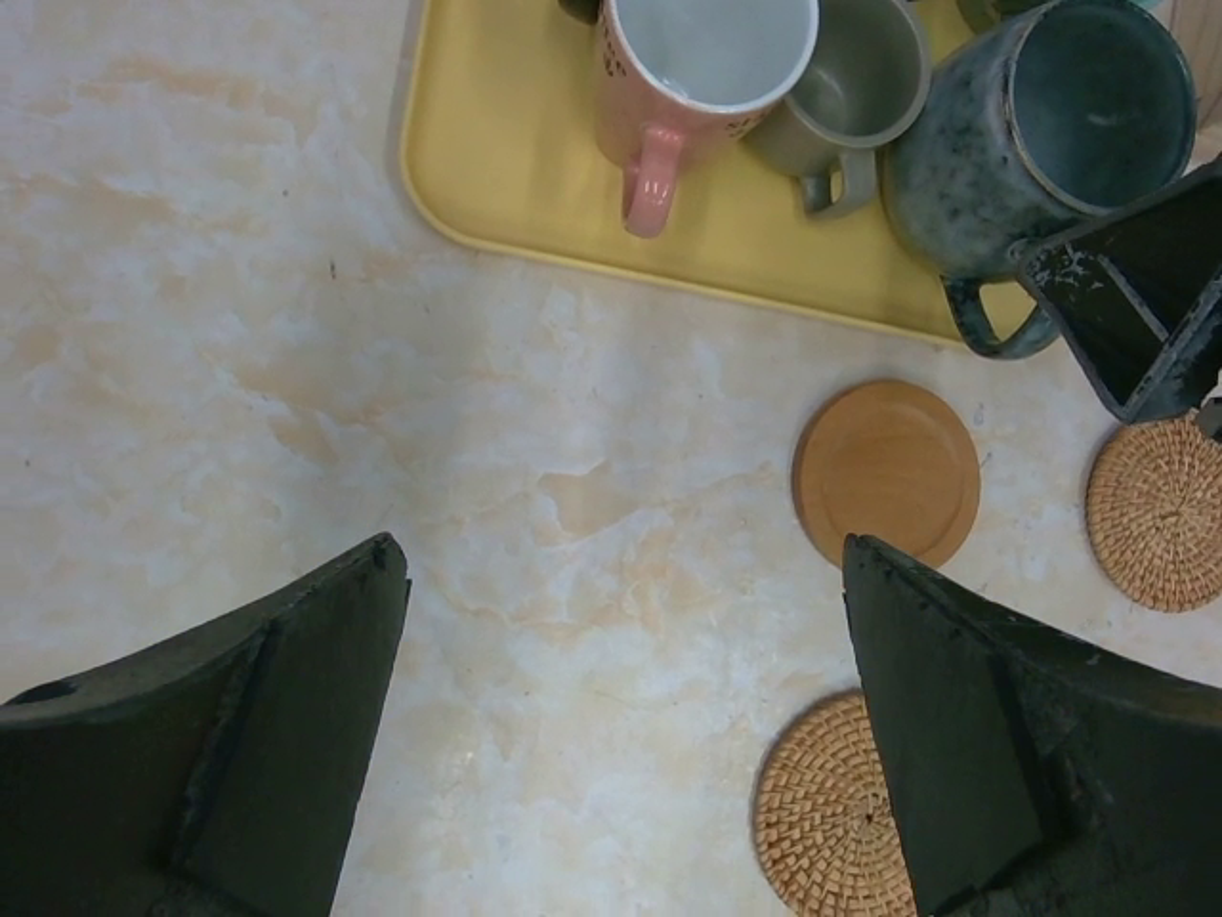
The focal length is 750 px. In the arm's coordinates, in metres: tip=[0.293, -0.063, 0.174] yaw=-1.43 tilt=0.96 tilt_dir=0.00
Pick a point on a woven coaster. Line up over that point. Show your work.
Woven coaster: at (829, 851)
Where the gripper would land: (554, 537)
Offset right in the image ≈ 0.122 m
Offset up in the image ≈ -0.136 m
Image right, in the arm's axes = (cos(yaw), sin(yaw)) = (cos(-1.43), sin(-1.43)) = (0.140, -0.990)
Image up, in the arm's axes = (-sin(yaw), cos(yaw)) = (0.990, 0.140)
Move = offset right × image right + offset up × image up = 0.122 × (0.140, -0.990) + (-0.136) × (0.990, 0.140) = (-0.118, -0.140) m
New position = tip + move = (0.293, -0.063) + (-0.118, -0.140) = (0.175, -0.203) m
Distance to move = √((-0.118)² + (-0.140)²) = 0.183 m
Lined up to begin with (within 0.02 m)? 0.183 ≥ 0.02, so no
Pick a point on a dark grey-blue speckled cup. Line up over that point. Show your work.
Dark grey-blue speckled cup: at (1058, 119)
Where the gripper would land: (554, 537)
Offset right in the image ≈ 0.198 m
Offset up in the image ≈ 0.168 m
Image right, in the arm's axes = (cos(yaw), sin(yaw)) = (cos(-1.43), sin(-1.43)) = (0.140, -0.990)
Image up, in the arm's axes = (-sin(yaw), cos(yaw)) = (0.990, 0.140)
Move = offset right × image right + offset up × image up = 0.198 × (0.140, -0.990) + 0.168 × (0.990, 0.140) = (0.194, -0.172) m
New position = tip + move = (0.293, -0.063) + (0.194, -0.172) = (0.487, -0.235) m
Distance to move = √(0.194² + (-0.172)²) = 0.259 m
Lined up to begin with (within 0.02 m)? 0.259 ≥ 0.02, so no
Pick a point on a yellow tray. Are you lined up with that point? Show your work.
Yellow tray: at (506, 172)
Where the gripper would land: (554, 537)
Offset right in the image ≈ -0.022 m
Offset up in the image ≈ 0.147 m
Image right, in the arm's axes = (cos(yaw), sin(yaw)) = (cos(-1.43), sin(-1.43)) = (0.140, -0.990)
Image up, in the arm's axes = (-sin(yaw), cos(yaw)) = (0.990, 0.140)
Move = offset right × image right + offset up × image up = -0.022 × (0.140, -0.990) + 0.147 × (0.990, 0.140) = (0.142, 0.042) m
New position = tip + move = (0.293, -0.063) + (0.142, 0.042) = (0.435, -0.021) m
Distance to move = √(0.142² + 0.042²) = 0.148 m
Lined up (within 0.02 m)? 0.148 ≥ 0.02, so no
